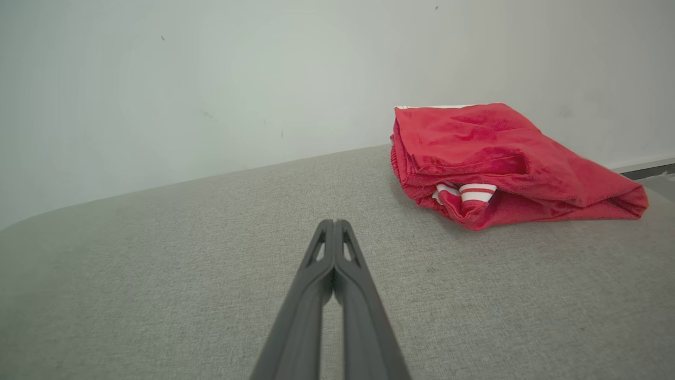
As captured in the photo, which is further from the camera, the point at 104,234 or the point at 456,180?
the point at 104,234

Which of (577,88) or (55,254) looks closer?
(55,254)

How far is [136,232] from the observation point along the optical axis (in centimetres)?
33.8

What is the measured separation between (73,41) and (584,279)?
2.902ft

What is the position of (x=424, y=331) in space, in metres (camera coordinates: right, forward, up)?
(0.060, 0.175, -0.097)

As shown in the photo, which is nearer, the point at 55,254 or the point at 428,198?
the point at 428,198

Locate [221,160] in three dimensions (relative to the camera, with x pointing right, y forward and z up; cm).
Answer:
(-29.2, 66.2, 7.4)

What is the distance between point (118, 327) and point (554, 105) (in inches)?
35.88

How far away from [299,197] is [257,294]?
0.133 m

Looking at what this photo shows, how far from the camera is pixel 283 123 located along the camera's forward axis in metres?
0.623

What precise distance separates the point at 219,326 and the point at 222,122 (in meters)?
0.523

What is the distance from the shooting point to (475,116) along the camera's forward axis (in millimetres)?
289

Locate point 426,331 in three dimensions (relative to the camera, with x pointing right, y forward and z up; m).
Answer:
(0.062, 0.174, -0.097)

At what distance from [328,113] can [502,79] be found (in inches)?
16.28

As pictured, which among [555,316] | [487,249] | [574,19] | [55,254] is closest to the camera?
[555,316]

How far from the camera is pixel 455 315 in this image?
0.592 feet

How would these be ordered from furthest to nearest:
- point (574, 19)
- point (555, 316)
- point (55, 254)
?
point (574, 19) > point (55, 254) > point (555, 316)

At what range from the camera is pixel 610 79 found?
604mm

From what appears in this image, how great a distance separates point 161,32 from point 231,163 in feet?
1.017

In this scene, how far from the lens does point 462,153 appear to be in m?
0.236

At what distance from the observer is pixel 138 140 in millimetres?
624

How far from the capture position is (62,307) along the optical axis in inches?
9.95

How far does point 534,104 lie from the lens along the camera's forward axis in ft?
2.066
